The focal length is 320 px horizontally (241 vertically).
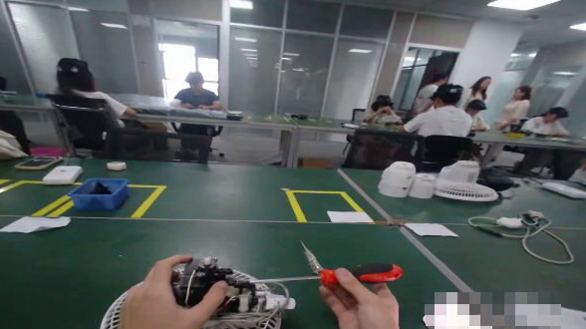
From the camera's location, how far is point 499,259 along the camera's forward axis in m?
0.618

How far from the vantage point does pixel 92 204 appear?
0.703 m

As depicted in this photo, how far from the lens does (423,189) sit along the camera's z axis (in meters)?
1.040

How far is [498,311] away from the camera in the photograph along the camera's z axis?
1.358 ft

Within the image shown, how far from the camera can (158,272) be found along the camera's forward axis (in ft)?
1.013

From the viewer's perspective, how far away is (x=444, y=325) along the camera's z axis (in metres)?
0.361

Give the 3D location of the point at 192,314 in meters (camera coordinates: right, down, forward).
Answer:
(-0.102, 0.199, 0.278)

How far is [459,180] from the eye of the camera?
105.3cm

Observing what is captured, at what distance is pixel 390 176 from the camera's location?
3.392 ft

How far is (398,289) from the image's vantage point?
473 millimetres

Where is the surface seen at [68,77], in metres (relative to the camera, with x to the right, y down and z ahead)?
(-1.552, -0.760, 2.393)
